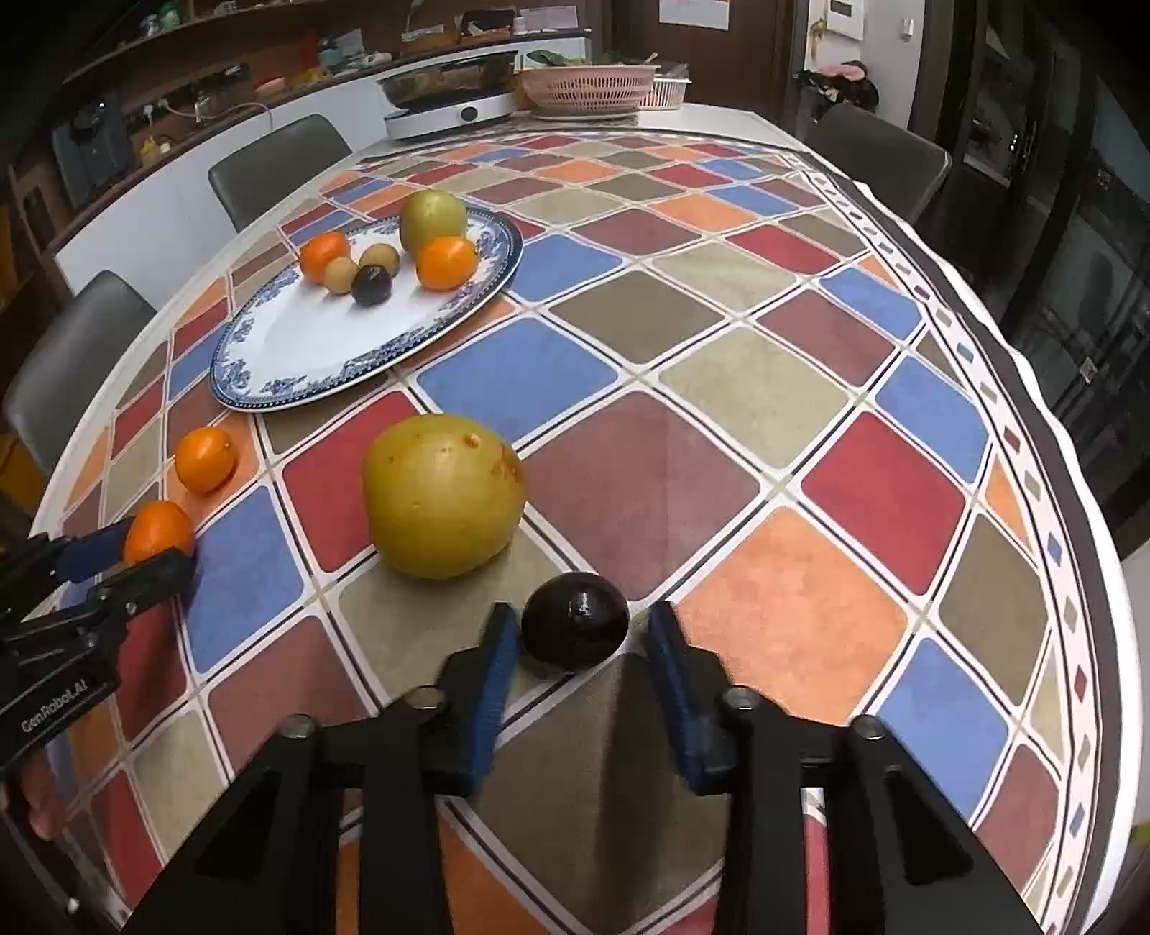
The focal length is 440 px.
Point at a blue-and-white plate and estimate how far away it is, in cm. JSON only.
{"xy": [301, 342], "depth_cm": 21.6}
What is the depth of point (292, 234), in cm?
35.0
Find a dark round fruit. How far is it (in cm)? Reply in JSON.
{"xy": [576, 615], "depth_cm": 10.8}
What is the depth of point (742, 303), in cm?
21.6
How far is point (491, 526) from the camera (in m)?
0.12
